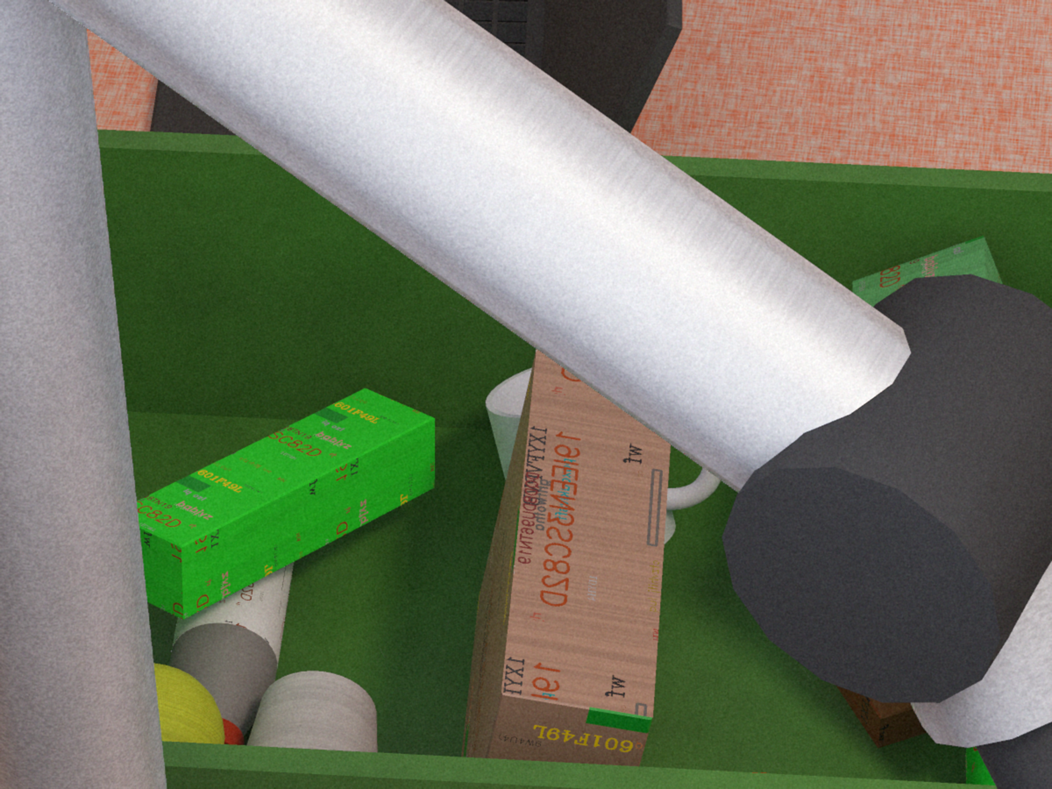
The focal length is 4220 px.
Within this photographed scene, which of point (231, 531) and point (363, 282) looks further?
point (363, 282)

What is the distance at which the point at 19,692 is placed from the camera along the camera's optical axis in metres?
1.44

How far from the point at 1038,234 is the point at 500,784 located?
0.45m

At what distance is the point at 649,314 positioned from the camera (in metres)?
1.21

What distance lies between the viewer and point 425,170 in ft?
3.96

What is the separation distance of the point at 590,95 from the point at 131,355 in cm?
27.0

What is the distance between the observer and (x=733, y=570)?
48.60 inches

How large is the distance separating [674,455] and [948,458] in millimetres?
865

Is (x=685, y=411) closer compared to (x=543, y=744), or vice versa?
(x=685, y=411)

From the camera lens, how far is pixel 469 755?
184.1cm

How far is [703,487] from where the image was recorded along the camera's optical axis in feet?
6.41

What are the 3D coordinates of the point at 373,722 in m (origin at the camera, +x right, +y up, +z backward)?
(-0.068, -0.145, -1.862)

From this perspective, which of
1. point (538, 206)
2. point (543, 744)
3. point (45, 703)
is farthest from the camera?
point (543, 744)

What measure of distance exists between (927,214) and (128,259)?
1.250 feet

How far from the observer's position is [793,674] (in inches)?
76.71

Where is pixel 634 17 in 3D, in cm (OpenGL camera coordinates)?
(5.3, 18.6, -207.9)

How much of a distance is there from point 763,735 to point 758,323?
73.2 centimetres

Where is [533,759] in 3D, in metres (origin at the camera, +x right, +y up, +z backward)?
(0.003, -0.150, -1.733)

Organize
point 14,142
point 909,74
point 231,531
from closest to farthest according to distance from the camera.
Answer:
point 14,142 → point 231,531 → point 909,74

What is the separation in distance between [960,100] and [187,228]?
1.595 feet

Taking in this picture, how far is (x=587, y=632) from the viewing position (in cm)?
174.1

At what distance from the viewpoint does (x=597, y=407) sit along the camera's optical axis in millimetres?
1843

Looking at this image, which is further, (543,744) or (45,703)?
(543,744)
